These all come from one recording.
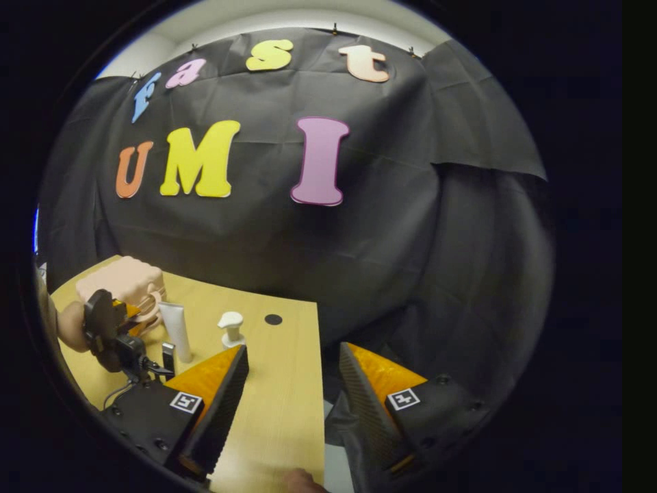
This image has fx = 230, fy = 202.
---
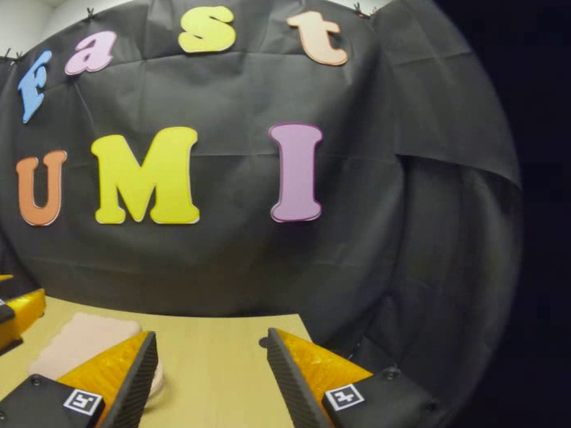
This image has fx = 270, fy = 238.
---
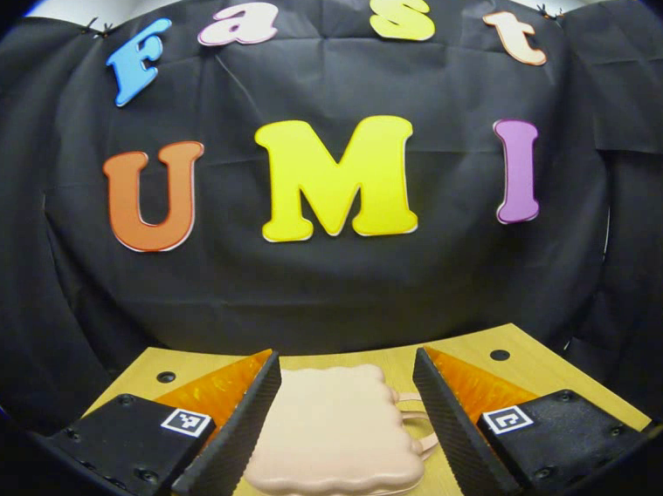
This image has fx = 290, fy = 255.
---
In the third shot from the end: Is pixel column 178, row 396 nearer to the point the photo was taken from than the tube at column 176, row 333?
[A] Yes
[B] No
A
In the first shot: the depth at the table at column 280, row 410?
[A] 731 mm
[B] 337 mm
B
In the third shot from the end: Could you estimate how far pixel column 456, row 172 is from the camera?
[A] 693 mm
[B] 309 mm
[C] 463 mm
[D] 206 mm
A
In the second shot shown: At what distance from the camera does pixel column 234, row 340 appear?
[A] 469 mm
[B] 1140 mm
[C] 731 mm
C
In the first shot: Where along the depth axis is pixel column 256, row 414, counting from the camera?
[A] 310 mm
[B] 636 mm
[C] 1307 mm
A
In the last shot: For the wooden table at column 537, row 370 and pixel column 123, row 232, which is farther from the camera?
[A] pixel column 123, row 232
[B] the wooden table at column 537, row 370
A
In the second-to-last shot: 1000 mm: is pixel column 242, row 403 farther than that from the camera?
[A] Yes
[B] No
B
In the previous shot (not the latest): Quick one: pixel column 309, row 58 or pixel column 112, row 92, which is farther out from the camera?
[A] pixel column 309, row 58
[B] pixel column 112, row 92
A
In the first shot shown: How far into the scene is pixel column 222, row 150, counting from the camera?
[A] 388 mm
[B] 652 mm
B
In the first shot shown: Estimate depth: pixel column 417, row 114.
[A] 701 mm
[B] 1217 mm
A
